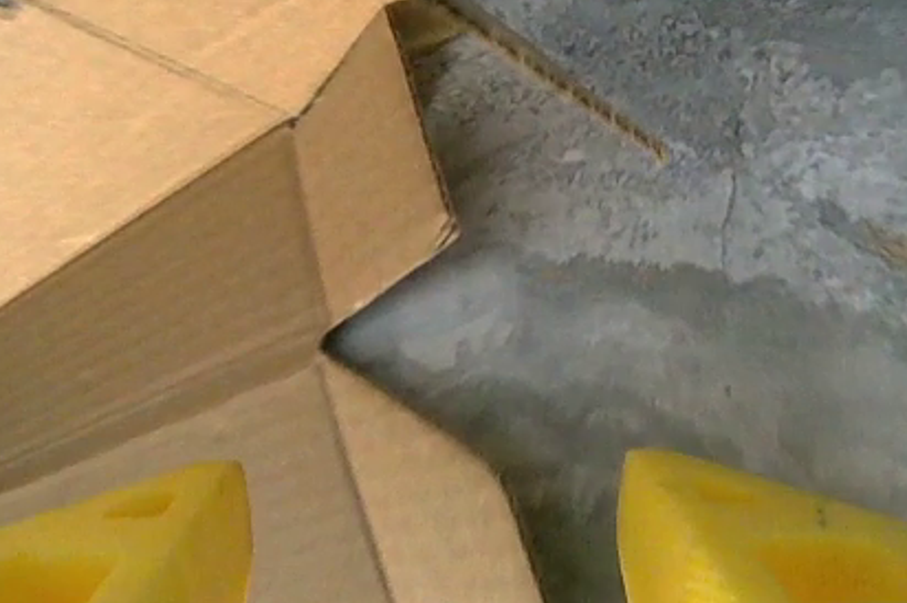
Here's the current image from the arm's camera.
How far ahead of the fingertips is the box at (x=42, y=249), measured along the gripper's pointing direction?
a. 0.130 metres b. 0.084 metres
b.
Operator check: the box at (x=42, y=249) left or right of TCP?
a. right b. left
b.
